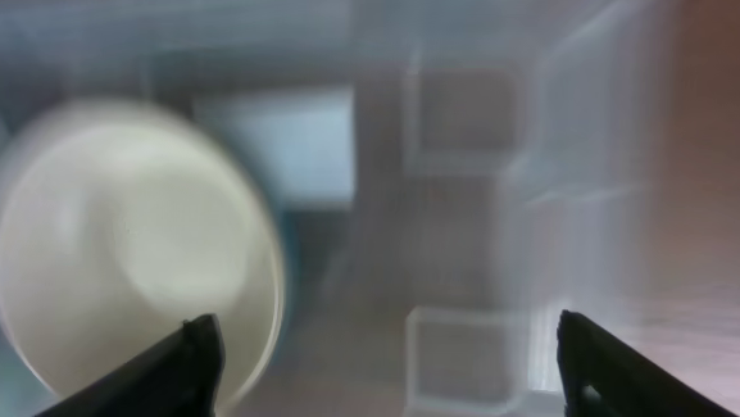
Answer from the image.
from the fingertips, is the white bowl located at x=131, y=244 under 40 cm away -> yes
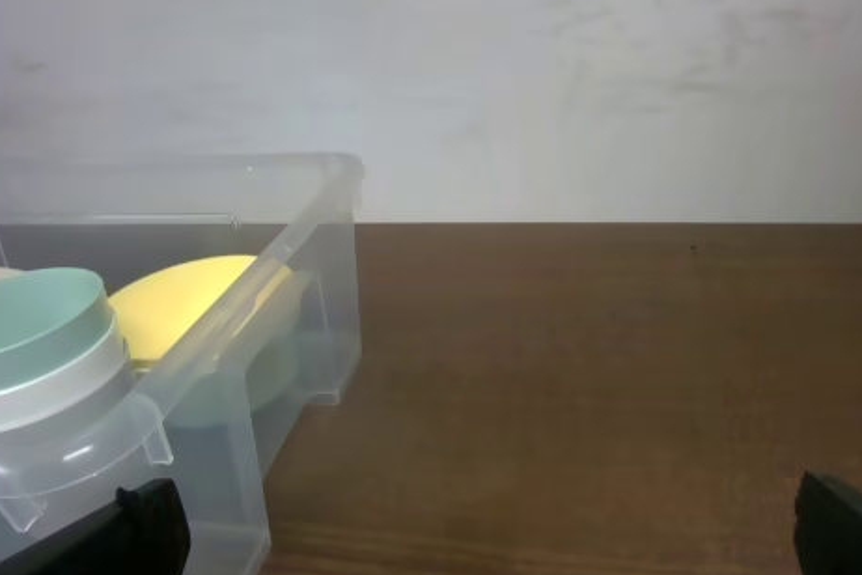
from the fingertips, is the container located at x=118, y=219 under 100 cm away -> yes
